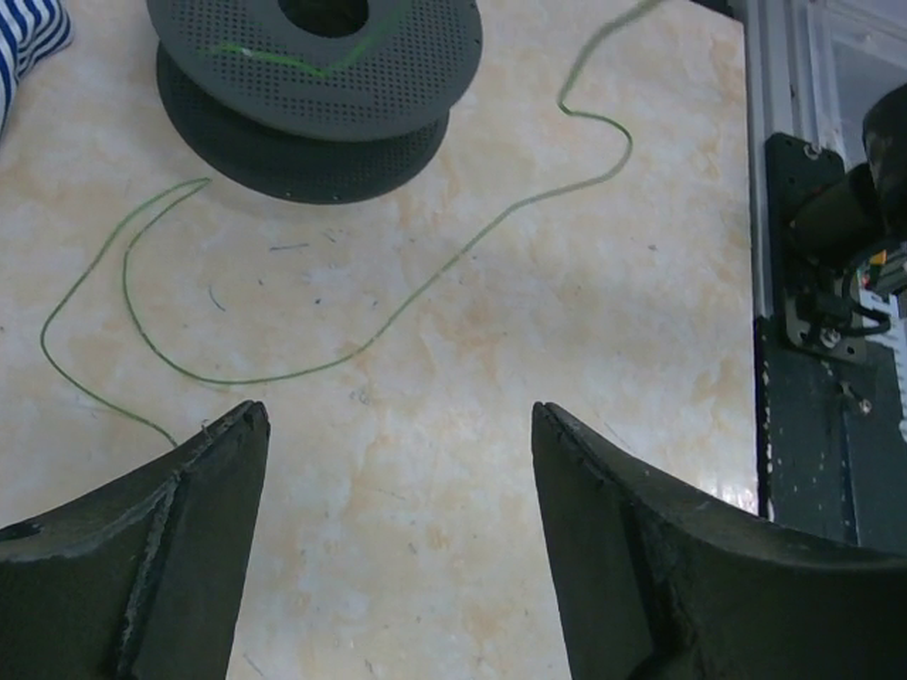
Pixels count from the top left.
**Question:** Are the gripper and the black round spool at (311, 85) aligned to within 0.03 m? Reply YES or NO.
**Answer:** NO

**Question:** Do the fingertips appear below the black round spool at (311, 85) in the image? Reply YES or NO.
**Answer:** YES

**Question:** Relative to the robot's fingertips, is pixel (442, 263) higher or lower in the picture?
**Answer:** higher

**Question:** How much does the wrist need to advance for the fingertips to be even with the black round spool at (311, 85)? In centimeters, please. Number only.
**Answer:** 24.1

